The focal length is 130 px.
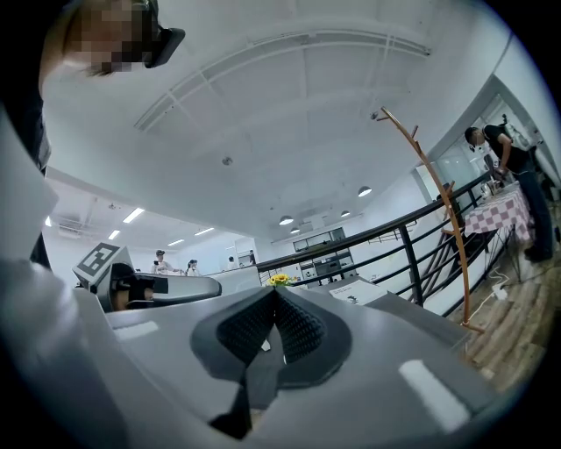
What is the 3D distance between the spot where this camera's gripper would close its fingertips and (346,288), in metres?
0.691

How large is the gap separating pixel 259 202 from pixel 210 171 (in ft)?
7.107

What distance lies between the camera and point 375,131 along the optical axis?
9.162ft

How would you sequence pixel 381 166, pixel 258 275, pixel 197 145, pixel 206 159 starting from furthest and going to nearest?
pixel 381 166, pixel 206 159, pixel 197 145, pixel 258 275

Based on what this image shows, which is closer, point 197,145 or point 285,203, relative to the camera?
point 197,145

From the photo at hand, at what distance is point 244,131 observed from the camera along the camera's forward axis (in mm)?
2409

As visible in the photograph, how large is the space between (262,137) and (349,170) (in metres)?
3.316

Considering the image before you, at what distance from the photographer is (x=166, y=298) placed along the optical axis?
97 millimetres

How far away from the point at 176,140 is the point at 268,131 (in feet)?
6.324

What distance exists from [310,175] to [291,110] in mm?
2292

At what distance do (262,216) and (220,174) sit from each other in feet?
8.891

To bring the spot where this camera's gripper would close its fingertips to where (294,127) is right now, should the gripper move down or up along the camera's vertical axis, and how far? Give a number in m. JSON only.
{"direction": "up", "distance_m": 2.178}

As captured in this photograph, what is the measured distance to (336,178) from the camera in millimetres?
4519

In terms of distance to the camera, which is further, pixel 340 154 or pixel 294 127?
pixel 340 154

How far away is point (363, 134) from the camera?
289.8 centimetres

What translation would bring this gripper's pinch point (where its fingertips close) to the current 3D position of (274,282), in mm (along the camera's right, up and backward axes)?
(-7, -304, -642)

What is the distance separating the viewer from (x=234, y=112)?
1966 mm

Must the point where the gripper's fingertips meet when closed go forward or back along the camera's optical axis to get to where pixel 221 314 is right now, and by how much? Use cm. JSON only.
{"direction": "back", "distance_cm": 4.6}

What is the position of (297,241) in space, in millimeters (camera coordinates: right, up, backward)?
(1110, -1019, -7096)

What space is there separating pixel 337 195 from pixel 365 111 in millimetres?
3679

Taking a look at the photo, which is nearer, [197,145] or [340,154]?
[197,145]

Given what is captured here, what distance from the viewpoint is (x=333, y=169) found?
13.401 feet

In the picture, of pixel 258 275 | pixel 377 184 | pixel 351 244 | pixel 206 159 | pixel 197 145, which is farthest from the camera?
pixel 377 184

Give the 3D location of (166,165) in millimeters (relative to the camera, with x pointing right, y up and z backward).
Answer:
(-2056, 1068, -1913)

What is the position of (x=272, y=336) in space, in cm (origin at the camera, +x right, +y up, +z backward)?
(-1.7, -39.9, -38.2)

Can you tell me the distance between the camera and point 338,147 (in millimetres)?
3291

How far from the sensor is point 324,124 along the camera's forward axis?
259.4cm
